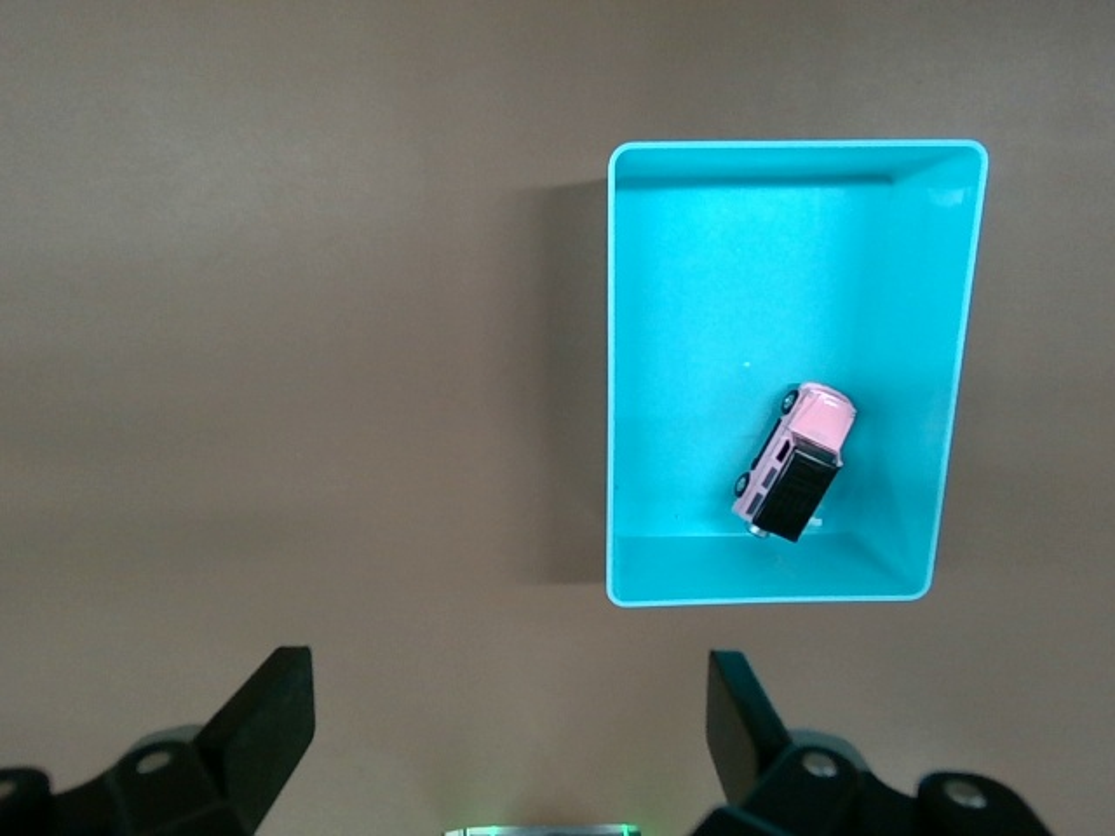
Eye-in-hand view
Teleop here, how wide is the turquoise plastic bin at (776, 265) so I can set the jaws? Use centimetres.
25.1 centimetres.

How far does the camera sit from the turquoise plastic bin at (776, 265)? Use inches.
21.0 inches.

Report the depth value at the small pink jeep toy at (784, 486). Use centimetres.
52.7 centimetres.

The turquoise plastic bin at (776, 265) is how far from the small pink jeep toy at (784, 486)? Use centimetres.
17.5 centimetres.

